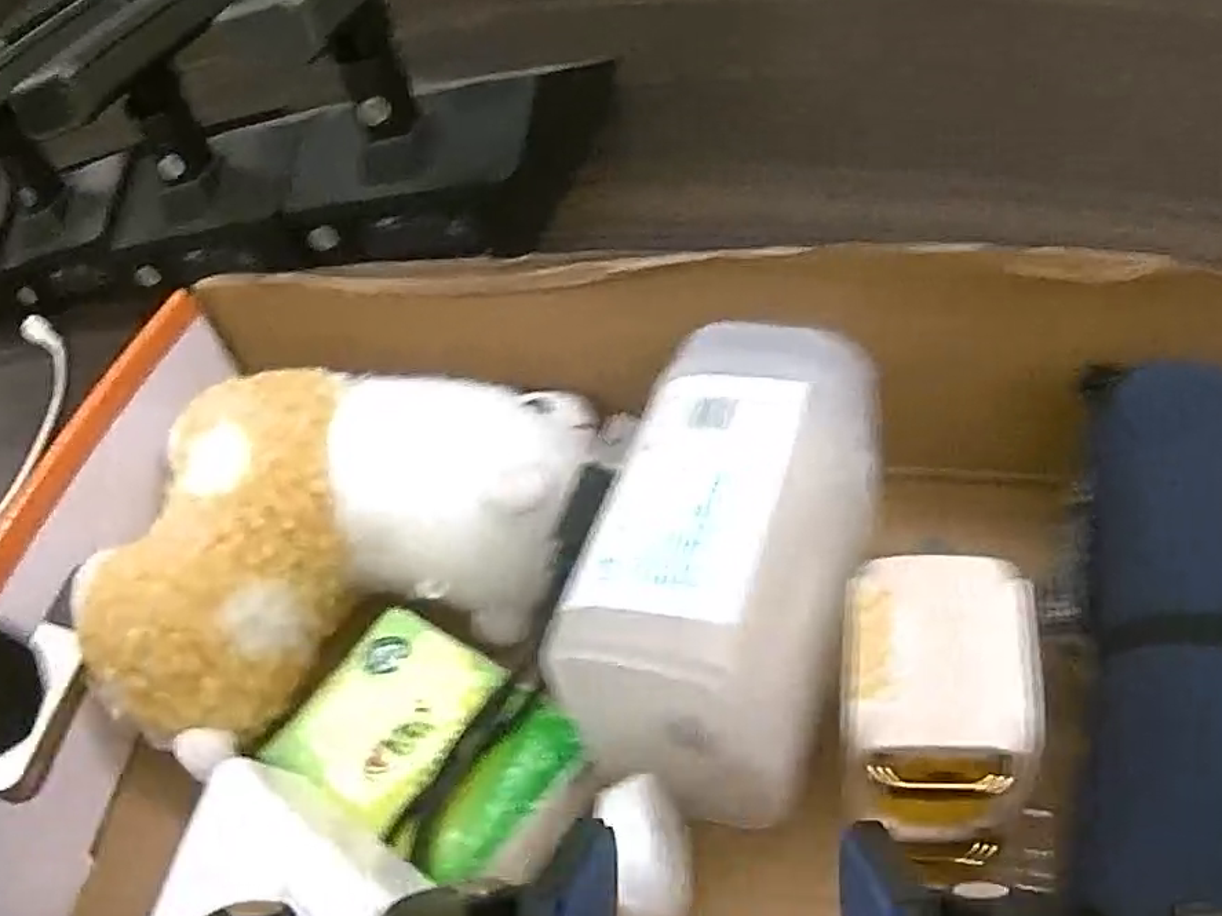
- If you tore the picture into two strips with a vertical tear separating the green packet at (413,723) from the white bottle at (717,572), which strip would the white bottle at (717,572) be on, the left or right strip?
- Right
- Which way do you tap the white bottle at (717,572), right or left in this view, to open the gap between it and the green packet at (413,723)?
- Right
